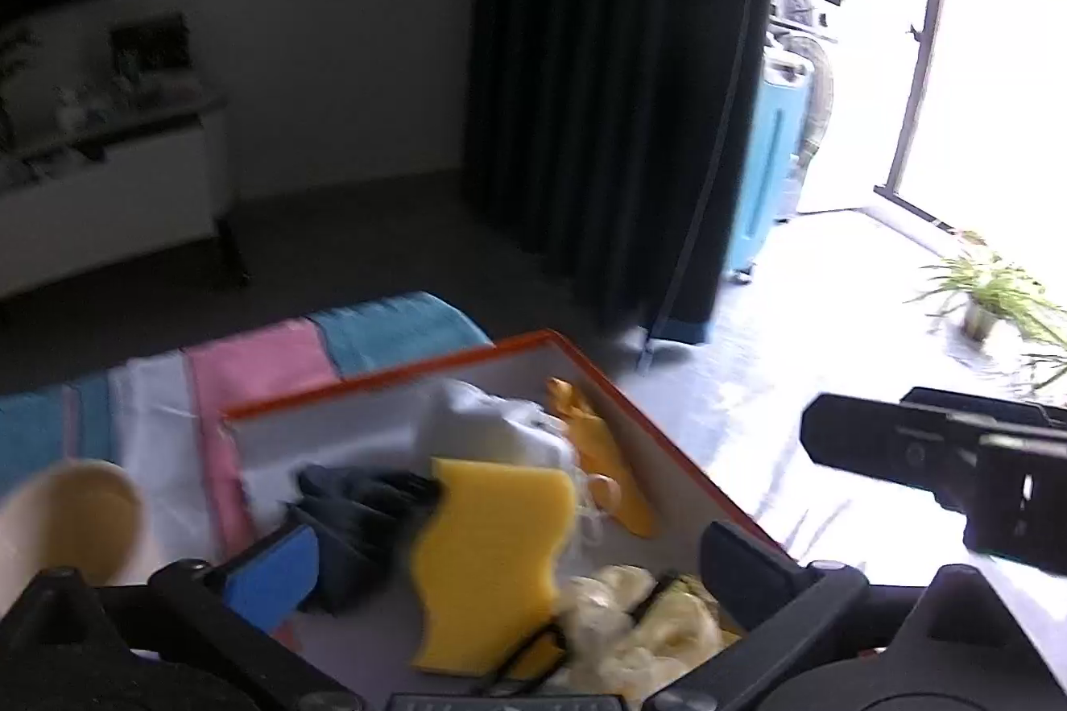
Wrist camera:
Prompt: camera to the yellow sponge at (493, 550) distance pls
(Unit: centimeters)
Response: 25.9 cm.

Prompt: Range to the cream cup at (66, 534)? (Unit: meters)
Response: 0.205 m.

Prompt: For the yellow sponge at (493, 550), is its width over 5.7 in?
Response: No.

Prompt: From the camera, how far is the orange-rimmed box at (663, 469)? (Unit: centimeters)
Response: 33.3 cm.

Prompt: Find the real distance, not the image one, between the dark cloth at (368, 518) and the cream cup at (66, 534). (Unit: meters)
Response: 0.148 m.

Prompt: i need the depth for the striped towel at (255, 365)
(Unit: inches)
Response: 16.9 in.

